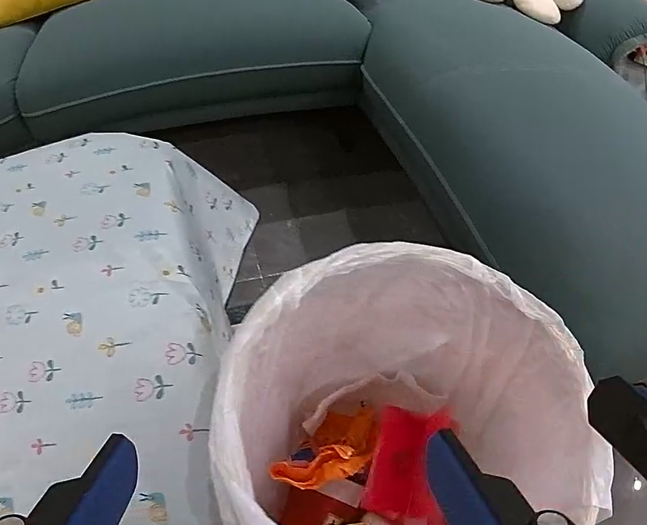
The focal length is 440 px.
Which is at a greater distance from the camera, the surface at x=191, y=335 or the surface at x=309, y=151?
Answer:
surface at x=309, y=151
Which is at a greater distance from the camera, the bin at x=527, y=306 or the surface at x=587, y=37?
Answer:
surface at x=587, y=37
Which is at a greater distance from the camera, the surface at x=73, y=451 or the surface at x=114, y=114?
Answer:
surface at x=114, y=114
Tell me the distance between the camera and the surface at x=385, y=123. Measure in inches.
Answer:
32.8
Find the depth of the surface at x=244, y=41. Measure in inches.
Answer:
29.0
